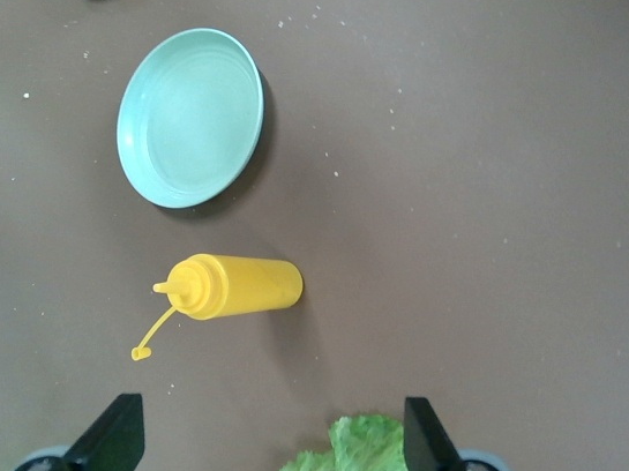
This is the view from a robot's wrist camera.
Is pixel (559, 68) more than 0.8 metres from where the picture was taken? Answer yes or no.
No
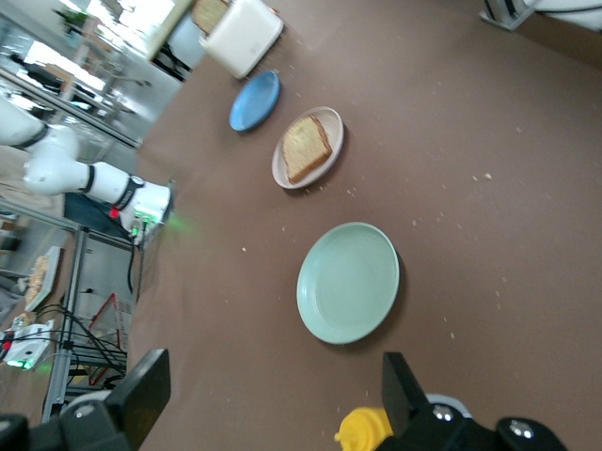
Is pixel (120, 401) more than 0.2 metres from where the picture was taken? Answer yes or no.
No
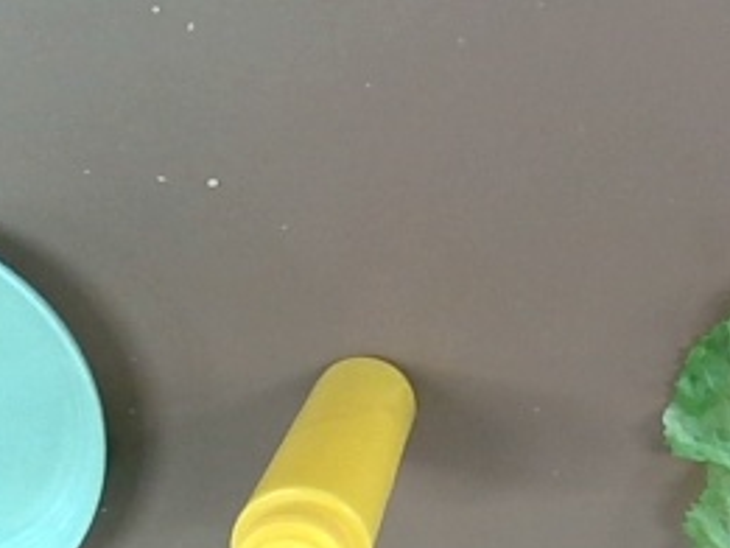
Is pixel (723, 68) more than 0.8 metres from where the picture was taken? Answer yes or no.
No
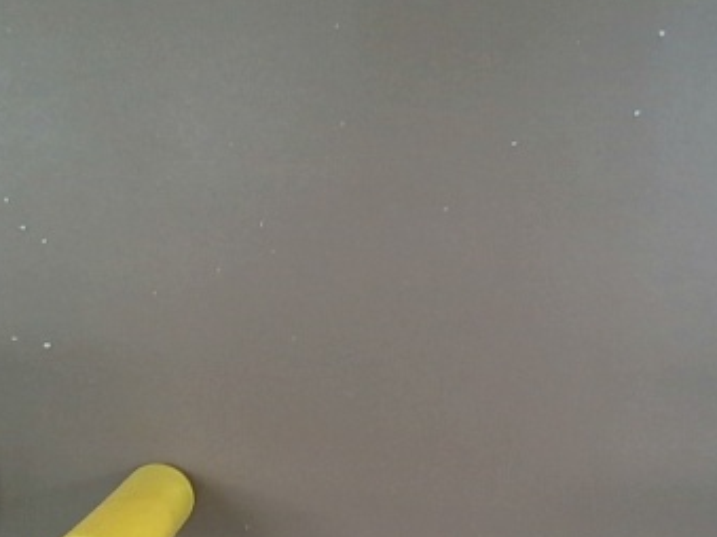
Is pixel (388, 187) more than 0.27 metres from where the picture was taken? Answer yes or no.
Yes
